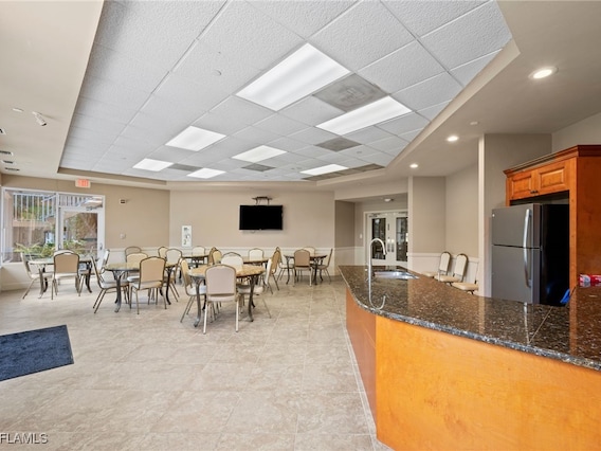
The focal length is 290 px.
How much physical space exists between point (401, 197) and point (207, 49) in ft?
23.7

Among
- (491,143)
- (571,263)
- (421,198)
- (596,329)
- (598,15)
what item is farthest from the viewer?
(421,198)

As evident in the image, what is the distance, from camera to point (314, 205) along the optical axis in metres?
9.10

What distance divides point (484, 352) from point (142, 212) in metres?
9.29

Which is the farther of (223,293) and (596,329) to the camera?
(223,293)

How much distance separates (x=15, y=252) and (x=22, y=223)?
2.22ft

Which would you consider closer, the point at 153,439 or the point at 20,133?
the point at 153,439

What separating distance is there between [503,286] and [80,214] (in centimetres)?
937

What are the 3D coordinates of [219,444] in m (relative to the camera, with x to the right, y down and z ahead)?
(-0.53, 1.43, 1.91)

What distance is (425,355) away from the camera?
1552mm

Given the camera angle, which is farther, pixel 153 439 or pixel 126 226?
pixel 126 226

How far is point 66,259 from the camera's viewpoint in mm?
5980

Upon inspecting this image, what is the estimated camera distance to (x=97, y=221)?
8.08m

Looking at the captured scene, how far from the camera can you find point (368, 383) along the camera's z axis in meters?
2.24

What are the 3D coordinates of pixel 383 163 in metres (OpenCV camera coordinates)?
(1.76, -1.30, 5.98)

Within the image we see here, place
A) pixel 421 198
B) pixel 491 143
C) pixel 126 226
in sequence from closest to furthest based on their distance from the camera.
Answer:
pixel 491 143 < pixel 421 198 < pixel 126 226

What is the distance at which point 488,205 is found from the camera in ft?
11.6

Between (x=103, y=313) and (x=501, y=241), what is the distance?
6013 millimetres

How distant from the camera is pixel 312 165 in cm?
622

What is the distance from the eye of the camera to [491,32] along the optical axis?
1.96m

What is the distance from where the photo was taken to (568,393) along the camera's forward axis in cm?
108

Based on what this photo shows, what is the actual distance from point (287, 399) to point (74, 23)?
10.0ft

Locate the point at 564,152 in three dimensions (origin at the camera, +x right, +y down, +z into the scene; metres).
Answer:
(2.43, -0.67, 2.53)
